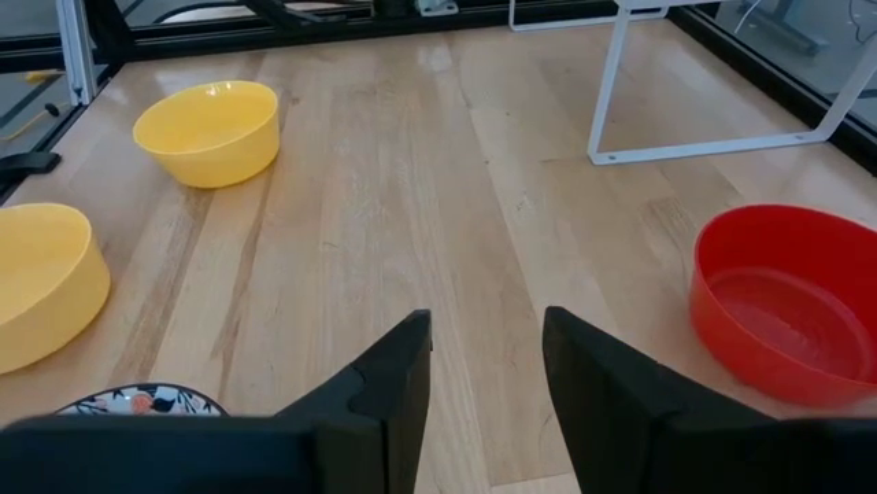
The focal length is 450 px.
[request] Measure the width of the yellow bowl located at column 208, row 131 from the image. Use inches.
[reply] About 4.4 in.
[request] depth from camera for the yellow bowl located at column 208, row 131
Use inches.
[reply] 17.0 in or so.
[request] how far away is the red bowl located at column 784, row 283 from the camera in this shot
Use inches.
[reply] Depth: 11.1 in.
